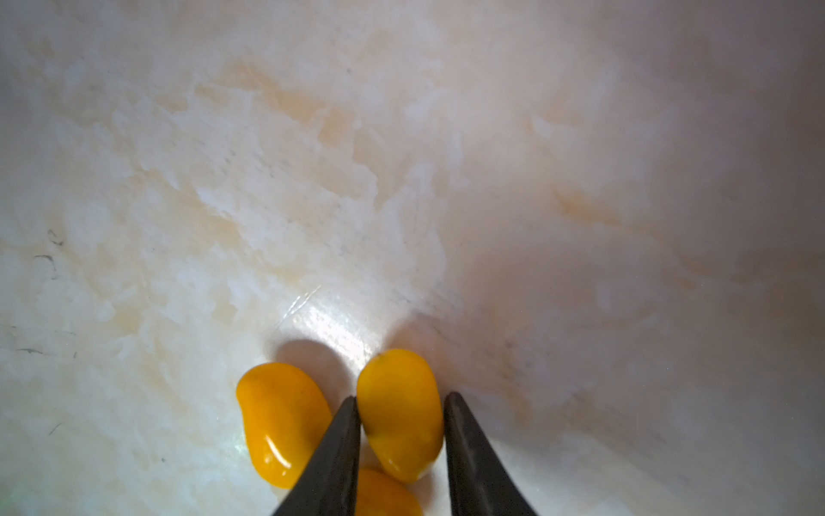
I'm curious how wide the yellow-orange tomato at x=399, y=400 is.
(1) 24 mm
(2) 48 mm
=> 1
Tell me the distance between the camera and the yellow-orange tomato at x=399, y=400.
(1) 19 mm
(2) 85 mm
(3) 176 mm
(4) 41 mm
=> 2
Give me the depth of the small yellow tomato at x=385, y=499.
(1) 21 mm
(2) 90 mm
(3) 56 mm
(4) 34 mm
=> 2
